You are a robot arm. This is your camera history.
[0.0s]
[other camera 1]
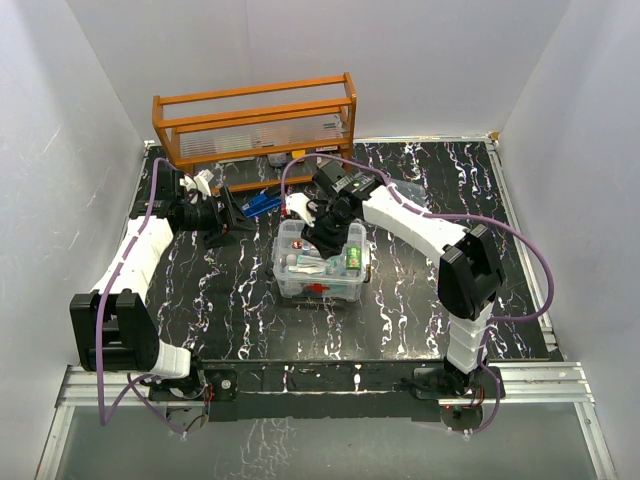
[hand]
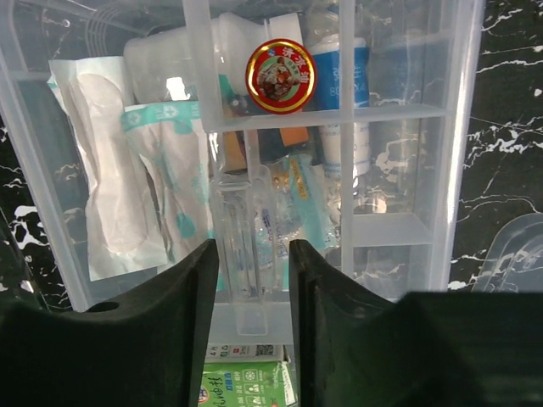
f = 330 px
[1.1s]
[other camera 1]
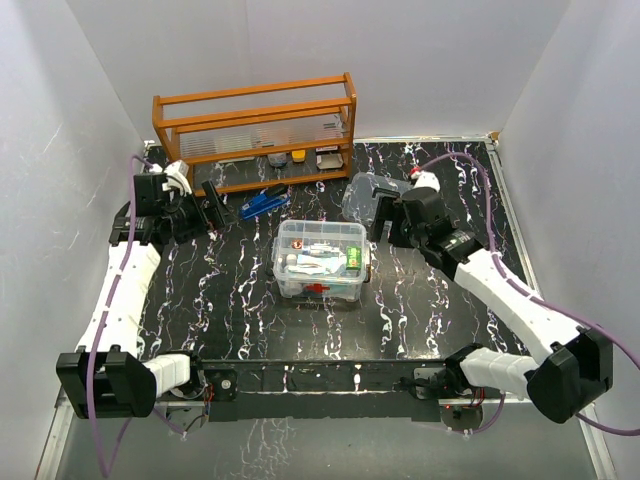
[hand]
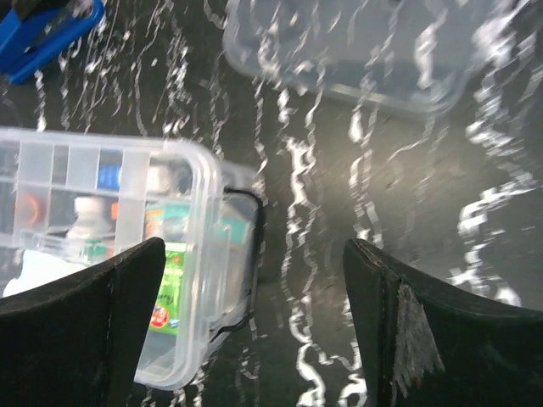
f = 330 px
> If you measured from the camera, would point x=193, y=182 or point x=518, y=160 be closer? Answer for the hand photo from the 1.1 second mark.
point x=193, y=182
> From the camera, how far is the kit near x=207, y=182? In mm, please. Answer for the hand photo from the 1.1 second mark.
207
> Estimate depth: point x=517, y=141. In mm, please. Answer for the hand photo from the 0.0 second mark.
227
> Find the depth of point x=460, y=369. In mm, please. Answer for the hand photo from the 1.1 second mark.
64
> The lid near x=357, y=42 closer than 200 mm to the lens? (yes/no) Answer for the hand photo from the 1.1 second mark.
no
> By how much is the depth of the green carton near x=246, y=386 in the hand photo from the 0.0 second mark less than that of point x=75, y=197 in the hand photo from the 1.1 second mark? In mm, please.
76
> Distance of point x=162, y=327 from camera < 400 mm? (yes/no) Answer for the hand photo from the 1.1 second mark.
yes
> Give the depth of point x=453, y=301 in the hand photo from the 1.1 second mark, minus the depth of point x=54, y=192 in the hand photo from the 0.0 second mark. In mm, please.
-62
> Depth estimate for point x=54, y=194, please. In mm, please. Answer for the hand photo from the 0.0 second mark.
138
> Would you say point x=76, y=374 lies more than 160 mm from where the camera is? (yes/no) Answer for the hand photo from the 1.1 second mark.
no
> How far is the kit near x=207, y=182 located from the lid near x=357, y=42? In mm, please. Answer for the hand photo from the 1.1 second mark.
204
